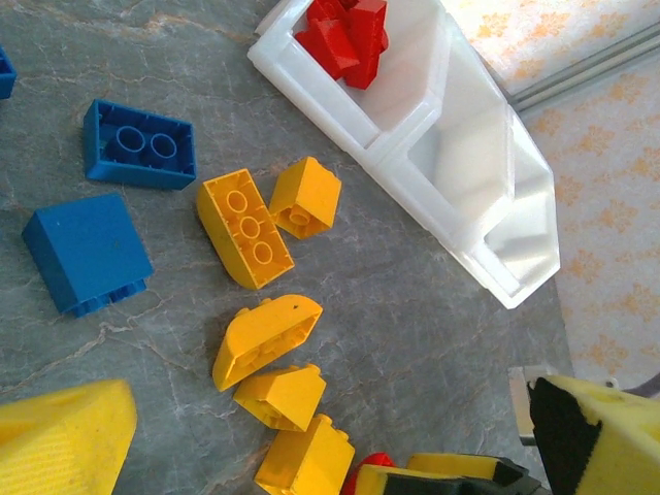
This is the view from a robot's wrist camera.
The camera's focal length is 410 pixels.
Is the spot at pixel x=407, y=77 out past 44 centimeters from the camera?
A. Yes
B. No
B. No
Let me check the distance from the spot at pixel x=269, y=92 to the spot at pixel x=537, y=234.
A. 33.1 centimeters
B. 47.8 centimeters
A. 33.1 centimeters
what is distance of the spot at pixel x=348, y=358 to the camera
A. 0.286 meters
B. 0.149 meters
A. 0.286 meters
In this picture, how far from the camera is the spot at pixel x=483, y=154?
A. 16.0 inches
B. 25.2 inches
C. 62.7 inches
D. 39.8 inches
A. 16.0 inches
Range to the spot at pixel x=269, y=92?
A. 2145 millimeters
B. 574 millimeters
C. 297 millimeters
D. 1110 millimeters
C. 297 millimeters
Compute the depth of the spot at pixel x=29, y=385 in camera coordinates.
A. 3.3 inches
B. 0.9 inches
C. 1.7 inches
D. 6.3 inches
D. 6.3 inches
